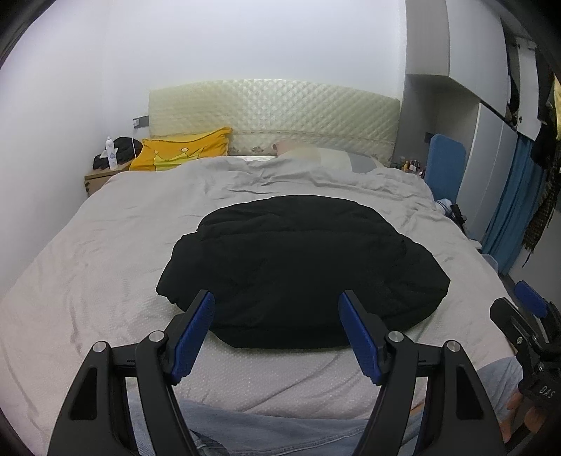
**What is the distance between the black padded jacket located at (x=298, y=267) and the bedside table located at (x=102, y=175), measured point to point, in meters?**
about 1.442 m

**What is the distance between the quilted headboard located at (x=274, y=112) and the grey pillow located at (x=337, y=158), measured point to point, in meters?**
about 0.511 m

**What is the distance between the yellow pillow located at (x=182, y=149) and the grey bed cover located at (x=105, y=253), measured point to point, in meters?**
about 0.858 m

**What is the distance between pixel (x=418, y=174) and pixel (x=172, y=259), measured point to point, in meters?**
about 1.725 m

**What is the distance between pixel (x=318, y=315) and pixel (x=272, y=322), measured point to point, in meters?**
about 0.068 m

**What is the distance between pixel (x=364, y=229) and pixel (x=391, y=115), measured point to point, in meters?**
about 1.304 m

